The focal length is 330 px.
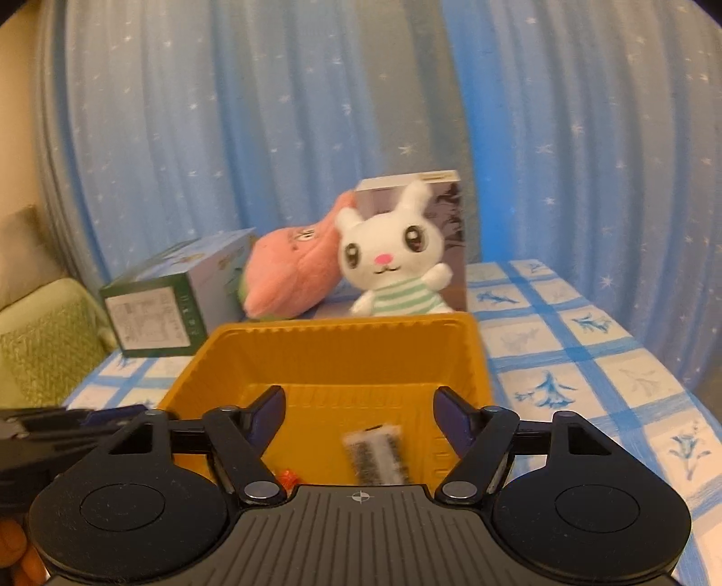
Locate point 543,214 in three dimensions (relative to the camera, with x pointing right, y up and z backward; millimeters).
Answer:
(353, 187, -563)

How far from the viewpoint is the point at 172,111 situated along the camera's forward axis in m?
0.633

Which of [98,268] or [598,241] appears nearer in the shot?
[598,241]

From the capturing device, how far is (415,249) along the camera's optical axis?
352 millimetres

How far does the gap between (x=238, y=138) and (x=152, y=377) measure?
57.8 centimetres

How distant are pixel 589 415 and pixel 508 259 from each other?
1.420 ft

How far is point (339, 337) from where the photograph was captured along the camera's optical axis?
326mm

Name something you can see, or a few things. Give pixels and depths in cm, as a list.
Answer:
- orange plastic tray (473,361): 24.9 cm
- dark-printed snack packet (377,455): 23.8 cm

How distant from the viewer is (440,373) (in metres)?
0.316

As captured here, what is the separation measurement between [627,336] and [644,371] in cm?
7.3

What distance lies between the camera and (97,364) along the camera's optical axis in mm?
915

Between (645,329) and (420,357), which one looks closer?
(420,357)

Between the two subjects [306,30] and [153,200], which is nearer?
[306,30]

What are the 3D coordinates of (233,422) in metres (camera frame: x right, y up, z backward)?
(-0.035, -0.031, -0.086)

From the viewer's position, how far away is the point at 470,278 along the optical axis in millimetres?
556

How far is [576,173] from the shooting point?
0.485 meters

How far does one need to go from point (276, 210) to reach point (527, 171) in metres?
0.547

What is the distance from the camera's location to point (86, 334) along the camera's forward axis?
90.1cm
